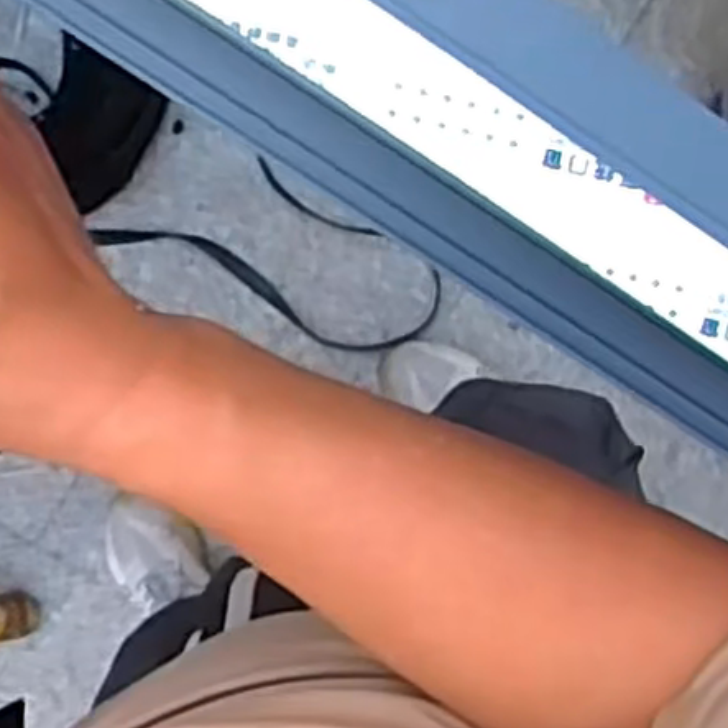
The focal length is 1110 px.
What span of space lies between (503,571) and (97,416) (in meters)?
0.13

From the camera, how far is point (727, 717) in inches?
12.41

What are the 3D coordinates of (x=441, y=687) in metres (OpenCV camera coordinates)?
(0.027, 0.108, 0.375)

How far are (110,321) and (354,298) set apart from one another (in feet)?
3.82

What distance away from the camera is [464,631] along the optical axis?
14.22 inches

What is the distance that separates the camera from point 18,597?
151.3 cm

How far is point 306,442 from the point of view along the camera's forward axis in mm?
355

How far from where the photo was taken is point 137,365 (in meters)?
0.35

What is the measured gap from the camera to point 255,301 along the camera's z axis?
4.925 ft

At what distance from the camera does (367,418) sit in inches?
14.55

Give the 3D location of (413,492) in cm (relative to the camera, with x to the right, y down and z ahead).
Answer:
(1.7, 4.1, 35.8)

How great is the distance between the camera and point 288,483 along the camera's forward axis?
0.35 m

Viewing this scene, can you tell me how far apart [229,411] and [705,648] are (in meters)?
0.17

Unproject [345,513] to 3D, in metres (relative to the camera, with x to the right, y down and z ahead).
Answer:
(-0.005, 0.047, 0.356)

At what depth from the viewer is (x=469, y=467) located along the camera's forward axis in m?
0.37
